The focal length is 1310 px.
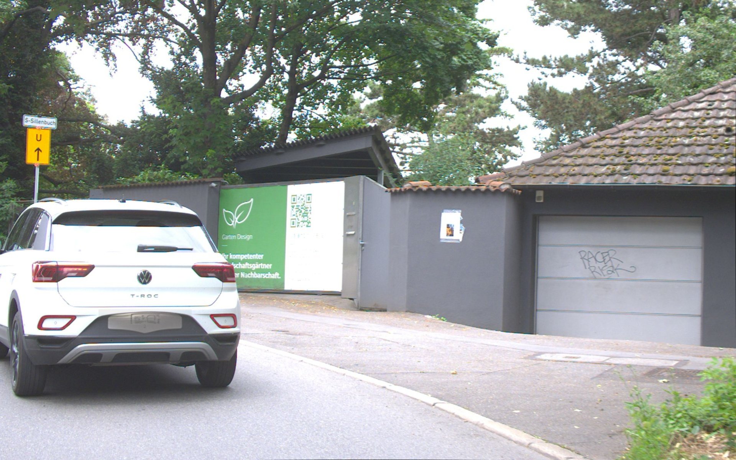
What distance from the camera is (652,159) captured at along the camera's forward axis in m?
19.9

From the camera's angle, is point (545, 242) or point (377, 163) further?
point (377, 163)

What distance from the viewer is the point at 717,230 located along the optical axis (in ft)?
62.9

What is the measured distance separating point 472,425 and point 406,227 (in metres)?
11.0

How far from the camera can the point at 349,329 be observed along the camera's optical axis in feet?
55.4

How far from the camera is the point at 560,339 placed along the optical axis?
17091 mm

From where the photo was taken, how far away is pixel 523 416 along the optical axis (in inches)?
374

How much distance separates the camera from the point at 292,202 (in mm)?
23446

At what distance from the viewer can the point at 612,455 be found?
791 centimetres

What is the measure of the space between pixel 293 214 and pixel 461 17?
5.61 meters

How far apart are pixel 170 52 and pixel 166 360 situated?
31017 mm

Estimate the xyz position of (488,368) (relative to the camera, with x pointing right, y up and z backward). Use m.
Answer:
(1.20, -1.40, -12.89)

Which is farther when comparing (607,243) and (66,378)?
(607,243)

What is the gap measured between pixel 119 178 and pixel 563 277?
1457 centimetres

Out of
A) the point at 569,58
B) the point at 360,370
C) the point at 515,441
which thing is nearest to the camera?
the point at 515,441

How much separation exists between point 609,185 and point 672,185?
35.4 inches

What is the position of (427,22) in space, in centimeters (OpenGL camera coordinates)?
(124, 400, -2602)

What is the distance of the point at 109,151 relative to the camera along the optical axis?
102 feet

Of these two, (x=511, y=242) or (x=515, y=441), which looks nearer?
(x=515, y=441)

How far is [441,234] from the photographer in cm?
1963

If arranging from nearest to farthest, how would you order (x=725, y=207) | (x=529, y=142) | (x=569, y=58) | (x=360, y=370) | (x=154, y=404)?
(x=154, y=404) < (x=360, y=370) < (x=725, y=207) < (x=569, y=58) < (x=529, y=142)

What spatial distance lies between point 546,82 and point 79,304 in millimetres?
22367

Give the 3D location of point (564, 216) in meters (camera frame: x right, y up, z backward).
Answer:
(3.03, 0.14, -19.99)
